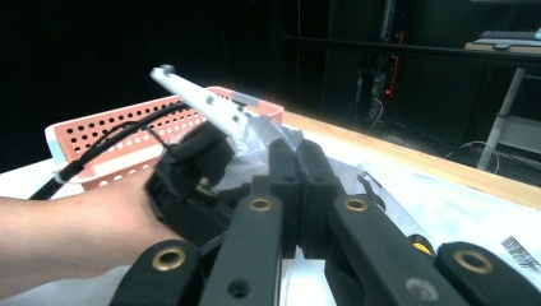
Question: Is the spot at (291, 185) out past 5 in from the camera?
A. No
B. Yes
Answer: A

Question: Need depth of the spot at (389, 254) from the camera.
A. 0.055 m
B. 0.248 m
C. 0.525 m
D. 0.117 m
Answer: A

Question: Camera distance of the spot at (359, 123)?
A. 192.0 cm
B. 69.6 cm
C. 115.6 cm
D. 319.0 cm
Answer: A

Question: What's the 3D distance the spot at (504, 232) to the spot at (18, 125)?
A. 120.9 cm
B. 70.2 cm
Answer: A

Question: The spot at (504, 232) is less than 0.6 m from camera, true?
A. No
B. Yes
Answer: B

